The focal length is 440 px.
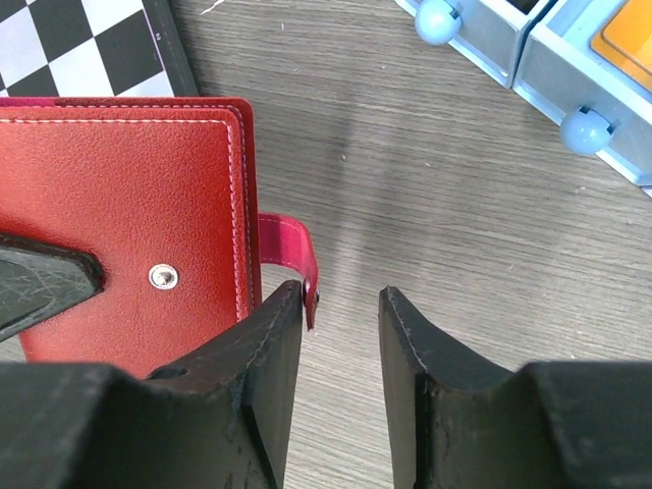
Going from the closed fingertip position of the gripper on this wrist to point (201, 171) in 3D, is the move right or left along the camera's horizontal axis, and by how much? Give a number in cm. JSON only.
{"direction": "left", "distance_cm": 4.0}

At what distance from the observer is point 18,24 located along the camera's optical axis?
267mm

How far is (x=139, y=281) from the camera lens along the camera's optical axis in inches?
5.48

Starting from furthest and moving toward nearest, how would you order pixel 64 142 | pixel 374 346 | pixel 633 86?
pixel 374 346
pixel 633 86
pixel 64 142

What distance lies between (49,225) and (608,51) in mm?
226

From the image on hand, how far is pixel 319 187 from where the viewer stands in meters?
0.242

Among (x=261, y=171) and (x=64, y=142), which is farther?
(x=261, y=171)

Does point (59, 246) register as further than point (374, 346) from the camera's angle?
No

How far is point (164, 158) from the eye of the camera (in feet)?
0.415

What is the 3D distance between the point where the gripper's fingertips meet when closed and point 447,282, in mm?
96

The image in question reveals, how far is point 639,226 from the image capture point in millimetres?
195

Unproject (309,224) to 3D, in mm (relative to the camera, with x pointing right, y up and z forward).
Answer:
(-9, 11, 246)

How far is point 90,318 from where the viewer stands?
0.142 meters

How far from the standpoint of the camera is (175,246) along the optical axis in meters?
0.136

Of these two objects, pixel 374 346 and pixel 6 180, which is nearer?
pixel 6 180

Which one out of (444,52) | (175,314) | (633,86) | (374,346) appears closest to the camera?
(175,314)

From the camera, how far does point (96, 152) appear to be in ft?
0.405

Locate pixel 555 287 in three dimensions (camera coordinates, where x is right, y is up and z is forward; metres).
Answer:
(0.113, -0.021, 0.209)

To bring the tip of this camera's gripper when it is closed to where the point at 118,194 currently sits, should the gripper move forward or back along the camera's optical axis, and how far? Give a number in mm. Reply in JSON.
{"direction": "back", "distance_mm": 21}

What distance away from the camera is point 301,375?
0.841 feet

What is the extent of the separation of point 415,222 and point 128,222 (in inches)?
5.57

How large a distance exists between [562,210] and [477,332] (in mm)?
74

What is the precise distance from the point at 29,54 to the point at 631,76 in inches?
12.65

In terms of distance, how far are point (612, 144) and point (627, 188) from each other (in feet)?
0.099

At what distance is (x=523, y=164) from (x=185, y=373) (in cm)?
18.8

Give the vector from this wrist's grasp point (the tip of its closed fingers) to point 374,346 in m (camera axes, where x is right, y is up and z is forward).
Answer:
(0.022, -0.039, 0.092)

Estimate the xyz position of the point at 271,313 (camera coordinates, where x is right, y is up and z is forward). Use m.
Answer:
(-0.014, -0.017, 0.112)
